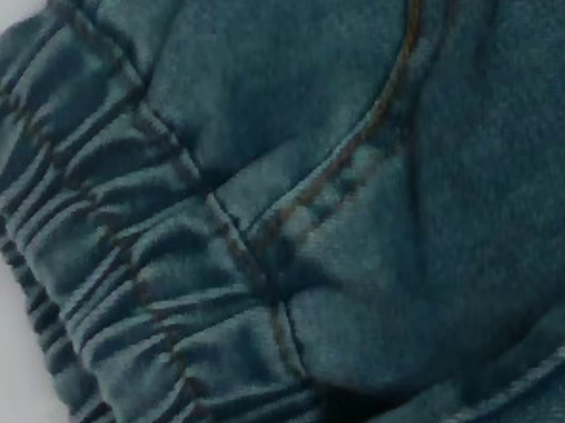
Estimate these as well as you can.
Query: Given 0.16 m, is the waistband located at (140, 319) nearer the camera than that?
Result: no
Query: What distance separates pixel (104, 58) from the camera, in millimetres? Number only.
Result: 254
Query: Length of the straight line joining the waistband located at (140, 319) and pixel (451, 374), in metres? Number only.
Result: 0.066
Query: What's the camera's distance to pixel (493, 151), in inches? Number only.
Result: 9.6
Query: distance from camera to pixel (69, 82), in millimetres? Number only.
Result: 254
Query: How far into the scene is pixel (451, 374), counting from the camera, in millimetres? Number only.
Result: 242
